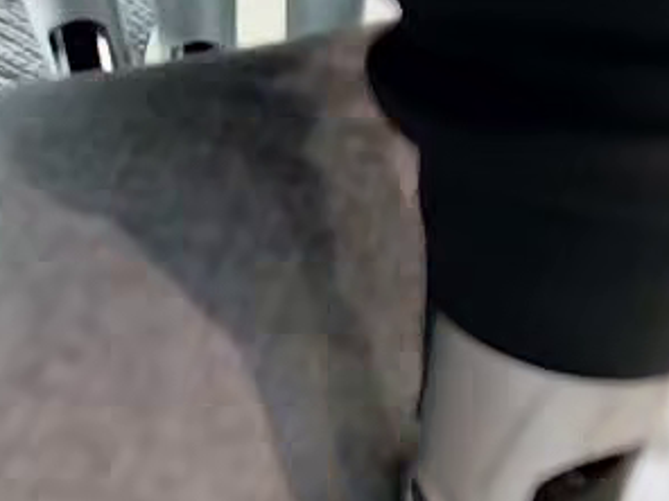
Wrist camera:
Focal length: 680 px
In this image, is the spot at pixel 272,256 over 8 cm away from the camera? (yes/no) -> Yes.
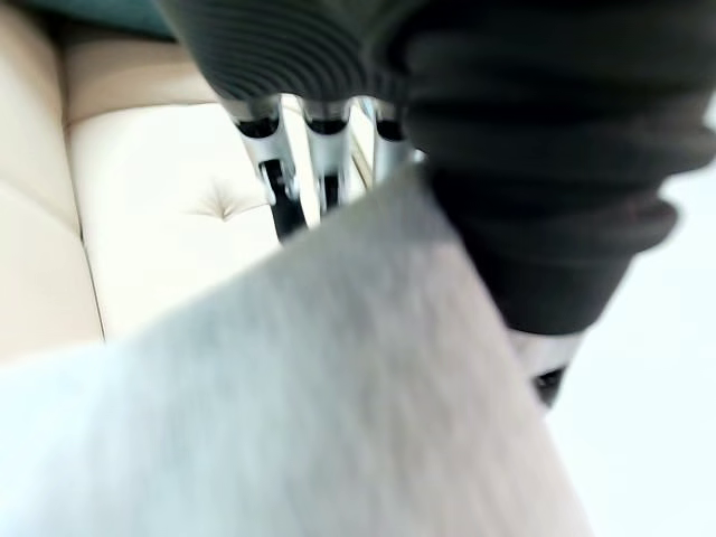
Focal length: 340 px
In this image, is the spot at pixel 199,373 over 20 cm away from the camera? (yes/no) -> No.
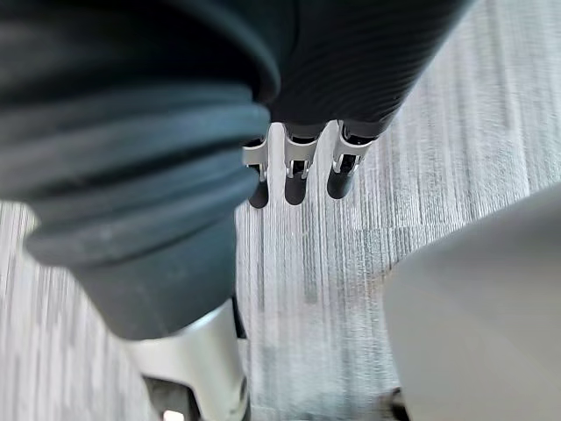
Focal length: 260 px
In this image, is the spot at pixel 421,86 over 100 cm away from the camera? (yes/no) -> No.
